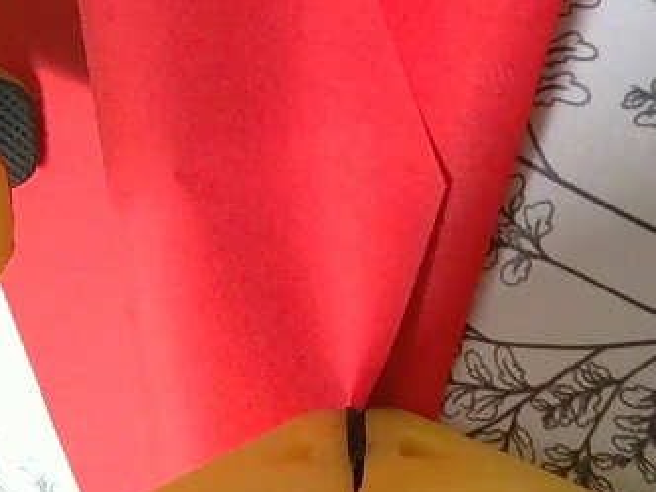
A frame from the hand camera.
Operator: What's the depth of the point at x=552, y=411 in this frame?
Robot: The point at x=552, y=411 sits 83 mm from the camera.
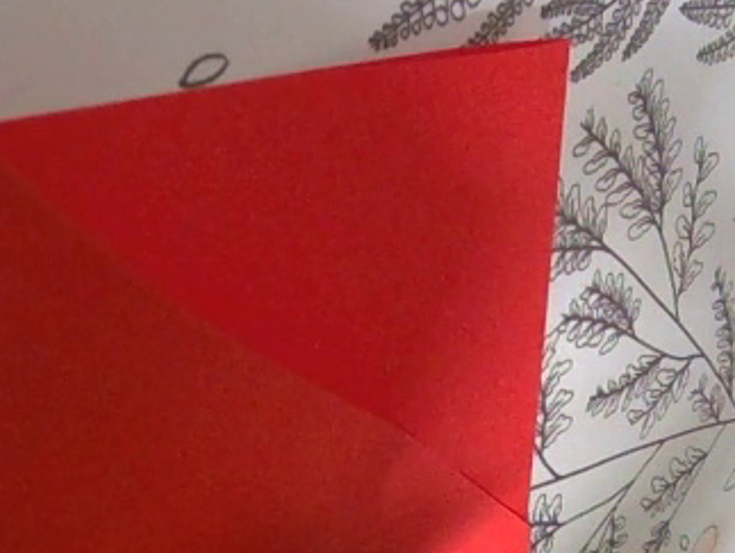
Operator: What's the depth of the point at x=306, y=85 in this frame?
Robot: The point at x=306, y=85 sits 73 mm from the camera.
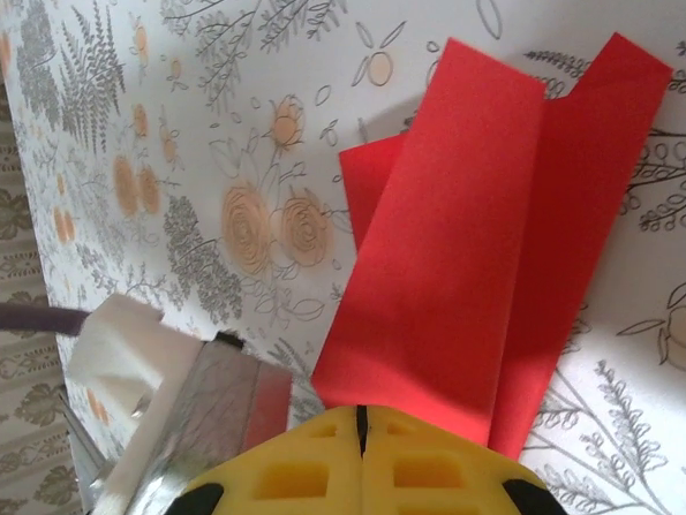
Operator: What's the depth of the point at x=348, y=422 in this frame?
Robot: The point at x=348, y=422 sits 82 mm from the camera.
